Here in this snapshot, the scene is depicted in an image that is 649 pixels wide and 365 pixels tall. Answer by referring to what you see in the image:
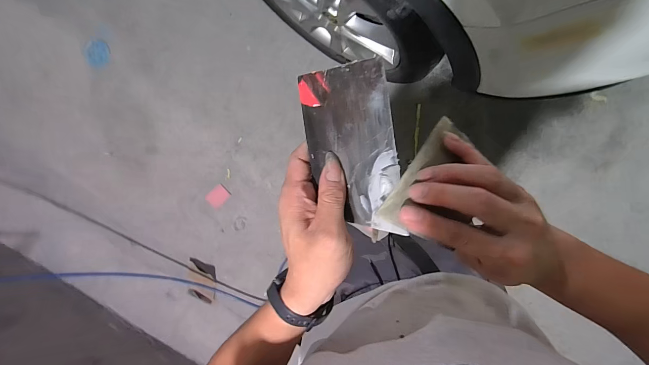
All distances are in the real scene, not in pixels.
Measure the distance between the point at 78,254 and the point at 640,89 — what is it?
8.360 ft

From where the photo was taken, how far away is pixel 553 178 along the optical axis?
4.213 feet

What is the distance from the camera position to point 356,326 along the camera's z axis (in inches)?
12.96

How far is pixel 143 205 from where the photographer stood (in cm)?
136.6

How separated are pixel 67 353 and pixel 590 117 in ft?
7.341

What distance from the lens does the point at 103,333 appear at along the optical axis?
120.3 cm

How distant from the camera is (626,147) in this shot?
1.253m

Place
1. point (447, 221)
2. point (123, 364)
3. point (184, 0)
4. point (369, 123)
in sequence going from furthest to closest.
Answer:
point (184, 0)
point (123, 364)
point (369, 123)
point (447, 221)

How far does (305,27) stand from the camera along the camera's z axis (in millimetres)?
1132

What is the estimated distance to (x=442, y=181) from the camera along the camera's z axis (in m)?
0.230

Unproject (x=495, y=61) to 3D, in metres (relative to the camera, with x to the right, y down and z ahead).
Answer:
(0.336, -0.239, 0.581)

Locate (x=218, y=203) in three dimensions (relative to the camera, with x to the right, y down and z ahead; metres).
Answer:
(-0.486, 0.099, 1.352)

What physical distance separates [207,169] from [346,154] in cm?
125.4

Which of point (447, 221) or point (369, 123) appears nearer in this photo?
point (447, 221)

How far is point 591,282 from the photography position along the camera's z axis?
25.5 centimetres

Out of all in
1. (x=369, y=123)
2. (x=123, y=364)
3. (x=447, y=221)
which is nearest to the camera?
(x=447, y=221)

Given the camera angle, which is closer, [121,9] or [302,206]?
[302,206]

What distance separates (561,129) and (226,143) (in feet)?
4.783

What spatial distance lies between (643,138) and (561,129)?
348 mm

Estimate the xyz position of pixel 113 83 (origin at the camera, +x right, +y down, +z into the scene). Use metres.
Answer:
(-0.939, -0.443, 1.313)

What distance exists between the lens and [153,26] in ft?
4.314

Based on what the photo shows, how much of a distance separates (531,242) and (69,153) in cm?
175.4

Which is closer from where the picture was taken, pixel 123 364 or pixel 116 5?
pixel 123 364
